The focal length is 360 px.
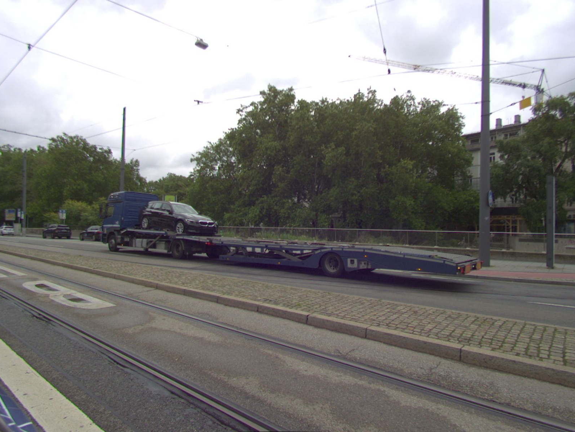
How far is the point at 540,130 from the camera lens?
42.7 metres

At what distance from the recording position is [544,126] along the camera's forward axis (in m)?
42.6

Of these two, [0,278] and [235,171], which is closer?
[0,278]

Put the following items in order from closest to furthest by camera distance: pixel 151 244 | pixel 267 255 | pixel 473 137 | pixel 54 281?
pixel 54 281 < pixel 267 255 < pixel 151 244 < pixel 473 137

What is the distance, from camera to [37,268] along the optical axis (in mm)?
11654

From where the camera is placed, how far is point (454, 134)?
56.1m

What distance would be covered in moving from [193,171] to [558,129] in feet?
184

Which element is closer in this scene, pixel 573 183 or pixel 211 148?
pixel 573 183

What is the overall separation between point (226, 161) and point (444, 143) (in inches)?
1467

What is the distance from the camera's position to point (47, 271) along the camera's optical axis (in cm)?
1078

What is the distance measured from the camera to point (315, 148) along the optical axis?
5584 centimetres

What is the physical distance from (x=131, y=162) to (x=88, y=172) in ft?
30.5

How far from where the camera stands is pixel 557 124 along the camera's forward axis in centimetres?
4100

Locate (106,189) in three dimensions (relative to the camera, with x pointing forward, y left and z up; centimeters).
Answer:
(7495, 3831, 539)

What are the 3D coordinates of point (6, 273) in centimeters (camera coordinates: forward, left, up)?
(1009, 805, -160)

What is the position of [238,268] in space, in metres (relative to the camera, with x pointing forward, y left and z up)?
(12.24, 1.68, -1.75)

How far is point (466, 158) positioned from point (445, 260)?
5317 cm

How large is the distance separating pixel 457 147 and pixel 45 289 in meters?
53.3

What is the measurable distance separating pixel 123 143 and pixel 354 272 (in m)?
28.9

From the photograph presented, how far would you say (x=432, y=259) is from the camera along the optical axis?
865 cm

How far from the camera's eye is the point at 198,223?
14.5 meters

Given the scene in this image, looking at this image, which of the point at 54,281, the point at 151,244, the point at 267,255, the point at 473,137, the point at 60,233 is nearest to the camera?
the point at 54,281

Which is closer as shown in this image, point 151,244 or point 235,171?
point 151,244
